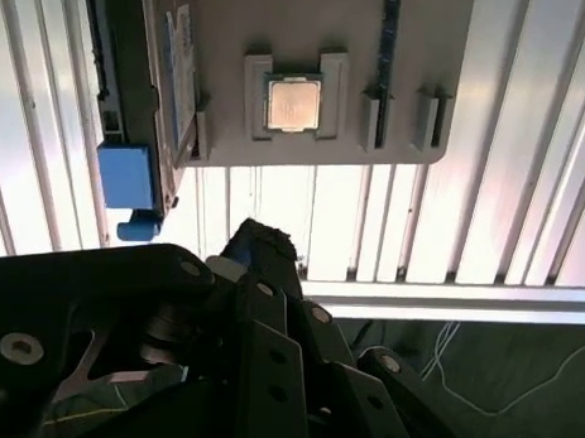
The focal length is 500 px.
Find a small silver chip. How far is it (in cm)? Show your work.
Location: (295, 97)
Endpoints: (293, 77), (293, 131)
Span in the image = 131 - 77 = 54 px
Physical span ~ 3.3 cm
Distance from the camera = focal length * physical span / span in the image = 500 * 3.3 / 54 = 30.6 cm
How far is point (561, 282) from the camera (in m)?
0.400
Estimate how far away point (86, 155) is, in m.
0.366
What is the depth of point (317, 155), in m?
0.348
